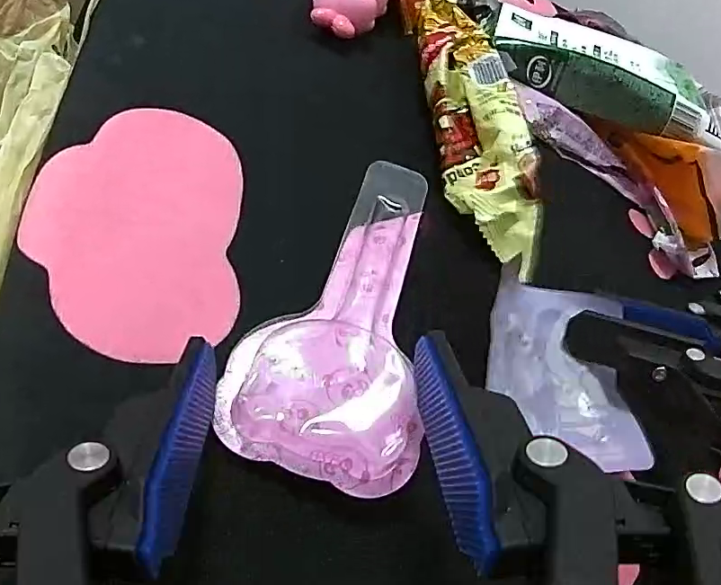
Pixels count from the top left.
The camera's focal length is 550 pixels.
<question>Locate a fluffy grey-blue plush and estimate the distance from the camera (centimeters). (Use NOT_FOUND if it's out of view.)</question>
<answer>NOT_FOUND</answer>
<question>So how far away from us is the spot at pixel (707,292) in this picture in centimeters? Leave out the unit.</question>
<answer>28.5</answer>
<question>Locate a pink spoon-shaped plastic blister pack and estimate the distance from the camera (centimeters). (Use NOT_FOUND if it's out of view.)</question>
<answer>(332,365), 13.5 centimeters</answer>
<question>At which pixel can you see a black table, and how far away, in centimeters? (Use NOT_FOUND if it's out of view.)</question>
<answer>(228,77), 19.4 centimeters</answer>
